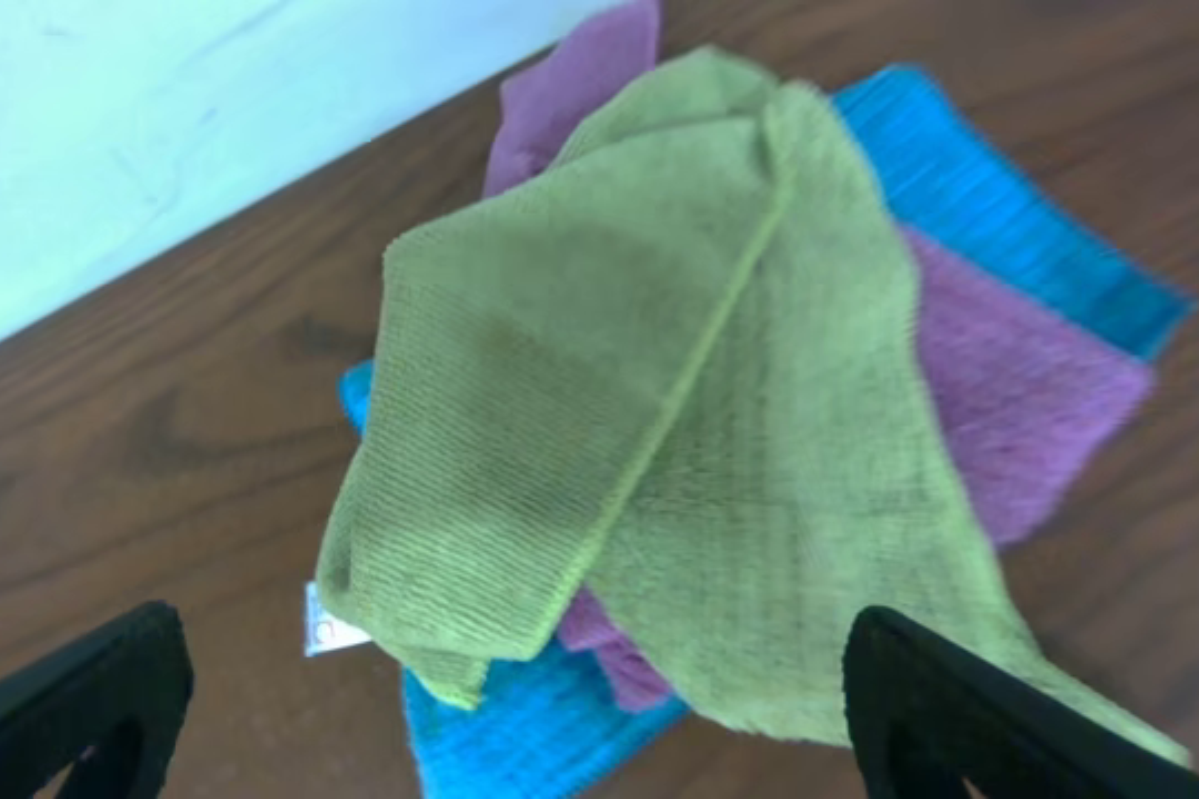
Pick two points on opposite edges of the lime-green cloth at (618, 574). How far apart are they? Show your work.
Real size ~ 15.9 cm
Edges: (423, 679), (932, 406)
Size in pixels = sqrt((932 - 423)**2 + (679 - 406)**2) = 578 px
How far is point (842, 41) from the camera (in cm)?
27.7
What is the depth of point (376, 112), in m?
0.308
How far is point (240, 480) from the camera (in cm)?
26.6
